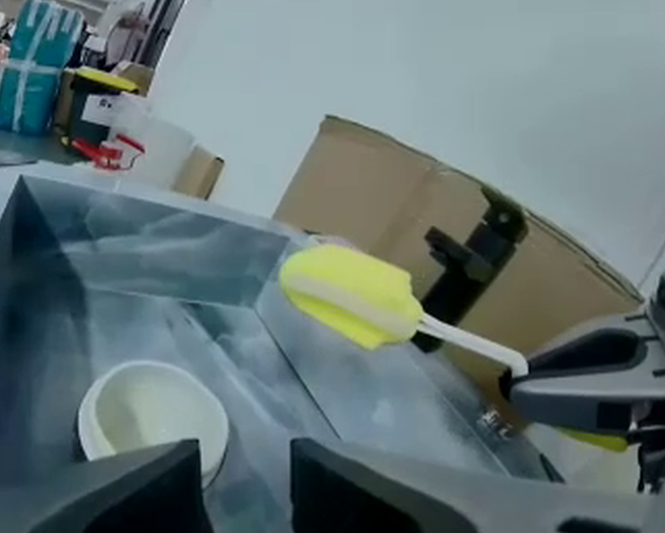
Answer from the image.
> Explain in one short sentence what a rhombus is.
A rhombus is a four-sided flat shape whose sides are all the same length.
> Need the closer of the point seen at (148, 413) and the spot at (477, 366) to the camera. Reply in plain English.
The point seen at (148, 413).
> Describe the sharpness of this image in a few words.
Somewhat soft and blurry
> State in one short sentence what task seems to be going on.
A robot seems to be getting ready to clean a white cup or bowl with a yellow sponge brush.
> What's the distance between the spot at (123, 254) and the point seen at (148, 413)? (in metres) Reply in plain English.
About 0.199 m, straight-line.
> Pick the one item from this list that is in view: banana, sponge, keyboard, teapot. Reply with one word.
Sponge
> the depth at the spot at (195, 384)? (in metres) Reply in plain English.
0.198 m or so.
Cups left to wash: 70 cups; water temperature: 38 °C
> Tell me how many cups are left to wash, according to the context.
70 cups
